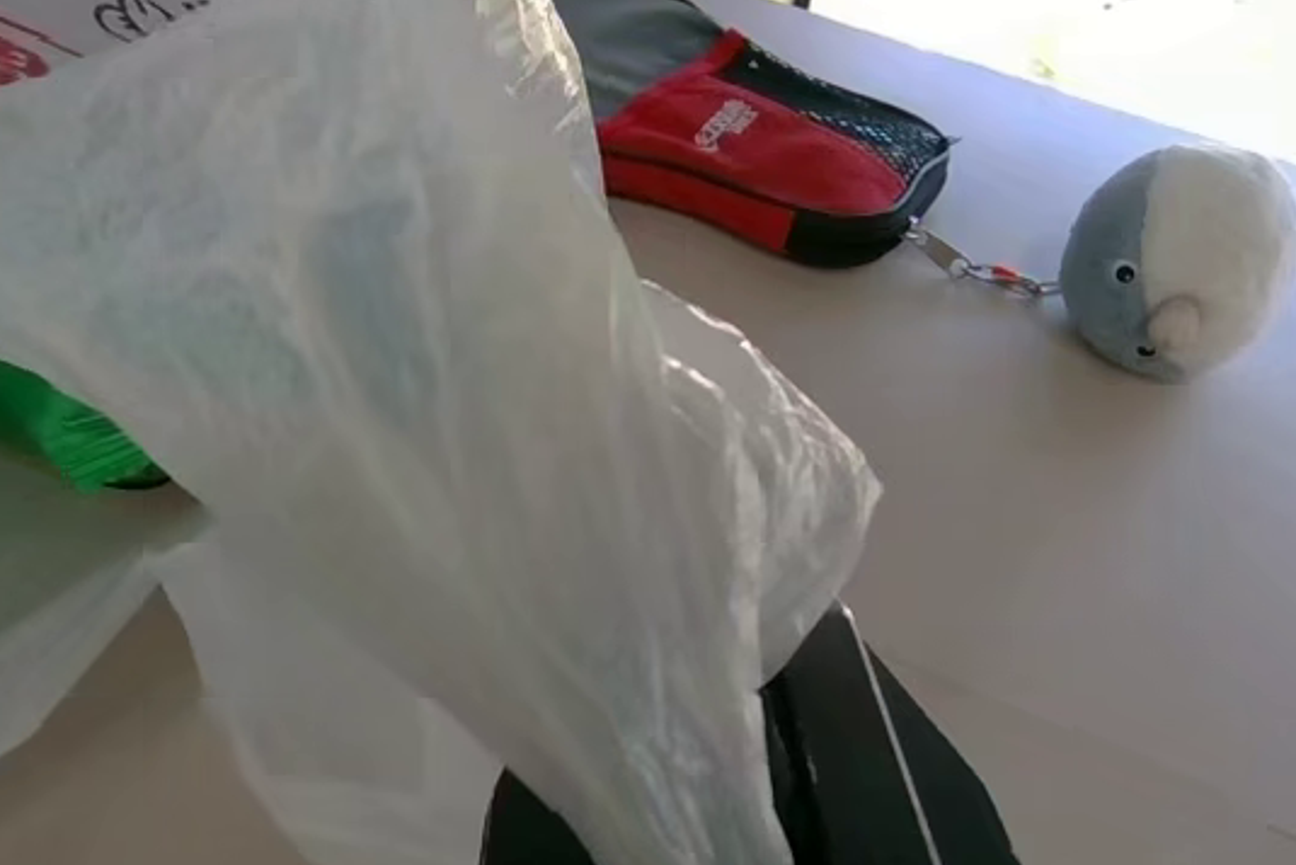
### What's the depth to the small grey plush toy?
Close to 31 cm.

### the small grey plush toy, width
Maybe 7 cm.

